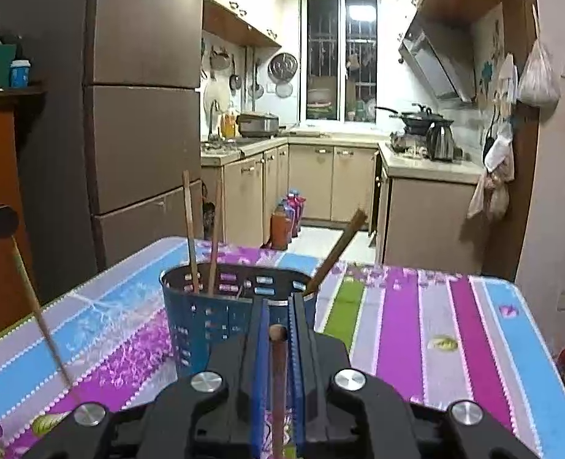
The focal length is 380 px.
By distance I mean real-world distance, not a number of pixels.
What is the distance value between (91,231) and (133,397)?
719mm

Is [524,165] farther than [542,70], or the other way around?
[524,165]

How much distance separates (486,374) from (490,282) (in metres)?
0.296

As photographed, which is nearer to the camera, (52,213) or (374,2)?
(52,213)

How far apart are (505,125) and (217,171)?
134.9 centimetres

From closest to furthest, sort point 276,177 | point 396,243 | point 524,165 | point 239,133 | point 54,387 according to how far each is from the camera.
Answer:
point 54,387
point 524,165
point 396,243
point 276,177
point 239,133

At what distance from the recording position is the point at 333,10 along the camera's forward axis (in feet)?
10.601

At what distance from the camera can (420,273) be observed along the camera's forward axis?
703mm

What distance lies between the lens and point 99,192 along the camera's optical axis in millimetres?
924

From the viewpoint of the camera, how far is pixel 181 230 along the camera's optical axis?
1.329 metres

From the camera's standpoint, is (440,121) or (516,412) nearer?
(516,412)

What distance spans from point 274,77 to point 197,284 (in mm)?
3401

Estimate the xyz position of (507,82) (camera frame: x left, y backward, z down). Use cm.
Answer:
(-92.2, -125.2, -59.3)

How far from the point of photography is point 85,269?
3.321 feet

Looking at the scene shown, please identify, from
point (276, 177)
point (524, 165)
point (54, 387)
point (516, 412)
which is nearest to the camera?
point (516, 412)

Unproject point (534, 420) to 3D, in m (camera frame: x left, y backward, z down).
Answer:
(-0.285, -0.315, 0.219)

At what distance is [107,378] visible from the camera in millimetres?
398

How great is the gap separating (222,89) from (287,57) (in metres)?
0.829

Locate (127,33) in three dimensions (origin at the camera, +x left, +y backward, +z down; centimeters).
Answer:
(44.2, -89.8, -55.5)

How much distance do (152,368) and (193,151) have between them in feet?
3.469

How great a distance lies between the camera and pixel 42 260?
105.3 cm

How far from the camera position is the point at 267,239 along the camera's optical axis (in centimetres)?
278.2

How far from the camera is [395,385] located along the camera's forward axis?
404 mm
